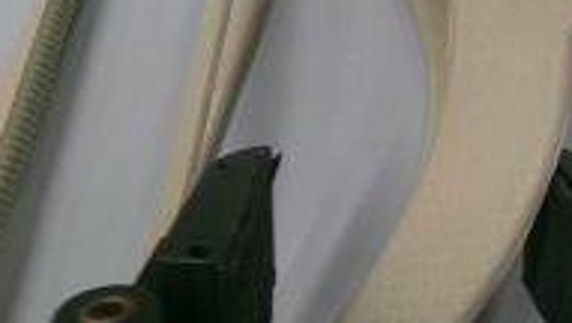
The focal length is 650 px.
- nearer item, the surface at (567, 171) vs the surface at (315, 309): The surface at (567, 171)
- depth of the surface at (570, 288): 80 millimeters
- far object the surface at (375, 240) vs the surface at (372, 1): The surface at (372, 1)
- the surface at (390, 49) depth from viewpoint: 147 millimeters
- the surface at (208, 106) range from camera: 154 millimeters
